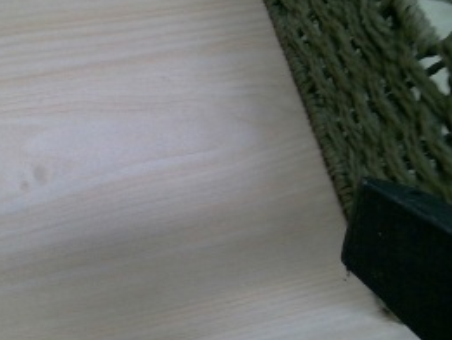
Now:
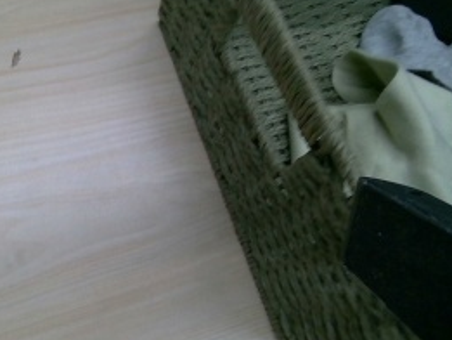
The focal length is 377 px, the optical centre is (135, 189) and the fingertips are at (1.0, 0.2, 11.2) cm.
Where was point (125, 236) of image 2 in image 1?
[178, 158]
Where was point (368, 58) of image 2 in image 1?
out of view
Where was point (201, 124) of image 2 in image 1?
[284, 22]
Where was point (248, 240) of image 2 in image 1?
[345, 171]
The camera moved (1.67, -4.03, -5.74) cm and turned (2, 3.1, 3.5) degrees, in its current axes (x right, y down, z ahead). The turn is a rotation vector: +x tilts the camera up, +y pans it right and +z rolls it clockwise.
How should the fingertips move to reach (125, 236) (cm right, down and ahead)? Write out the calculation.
Same point in image 1: (178, 158)
Lens distortion: small
Corrected for the turn = (178, 158) rotated by (-2, -3.1, -3.5) degrees = (156, 169)
Disparity in y = 169 - 236 = -67 px
Pixels from centre = 169 - 189 = -20 px
Depth = (focal length × move down - pixels from centre × move ahead) / disparity = (377 × (-4.03) - (-20) × (-5.74)) / (-67) = (-1519.31 - 114.8) / (-67) = -1634.11 / (-67) = 24.4 cm
Right of the camera = (x - centre x) × depth / focal length = (125 - 135) × 24.4 / 377 = -0.6 cm
Down from the camera = (y - centre y) × depth / focal length = (236 - 189) × 24.4 / 377 = 3.0 cm
From the fingertips = (right, down, depth) - fingertips = (-0.6, 3.0, 24.4) - (1.0, 0.2, 11.2) = (-1.6, 2.8, 13.2) cm
Between the fingers? no
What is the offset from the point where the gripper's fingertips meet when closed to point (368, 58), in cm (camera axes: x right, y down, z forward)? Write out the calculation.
Same point in image 1: out of view, so can't triangulate
Estimated depth ≈ 24.9 cm
Right of the camera ≈ 15.5 cm
Down from the camera ≈ -8.8 cm
From the fingertips = (right, down, depth) - fingertips = (15.5, -8.8, 24.9) - (1.0, 0.2, 11.2) = (14.5, -9.0, 13.7) cm
Between the fingers? no
